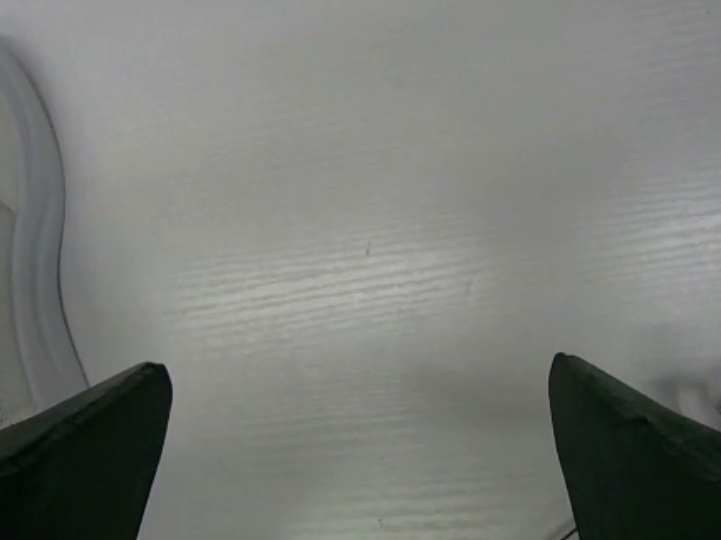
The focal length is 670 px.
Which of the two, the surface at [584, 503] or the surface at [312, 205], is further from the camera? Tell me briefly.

The surface at [312, 205] is more distant.

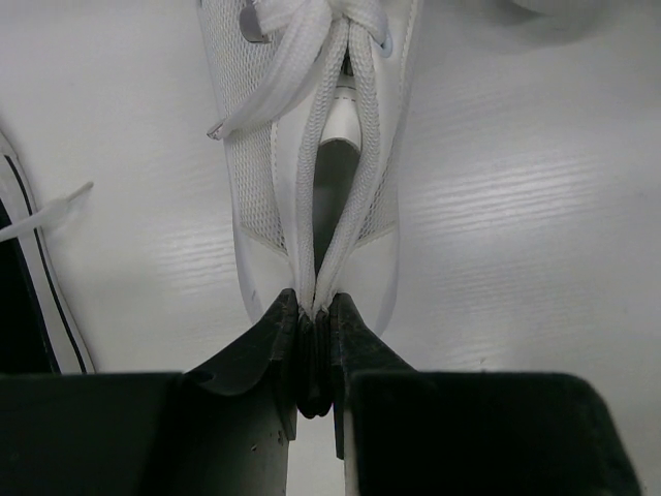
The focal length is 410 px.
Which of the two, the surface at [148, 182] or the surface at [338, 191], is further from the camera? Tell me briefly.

The surface at [148, 182] is more distant.

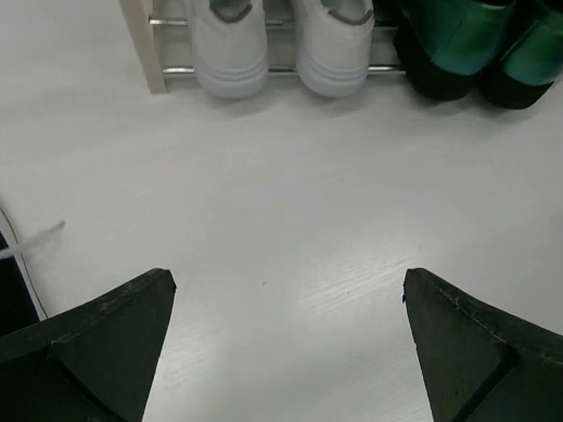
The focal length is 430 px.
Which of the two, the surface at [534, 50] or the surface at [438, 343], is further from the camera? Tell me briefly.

The surface at [534, 50] is more distant.

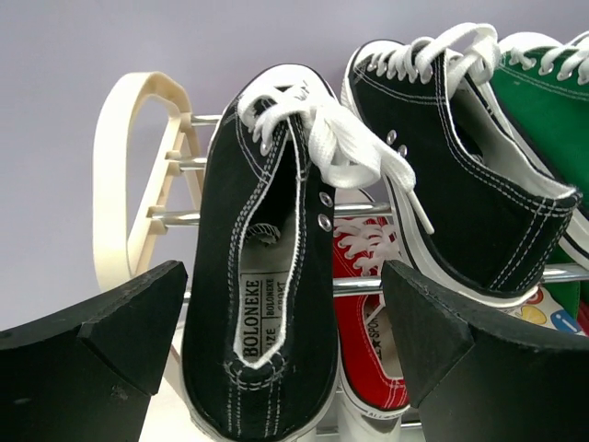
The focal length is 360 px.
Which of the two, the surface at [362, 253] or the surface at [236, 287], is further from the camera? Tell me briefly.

The surface at [362, 253] is more distant.

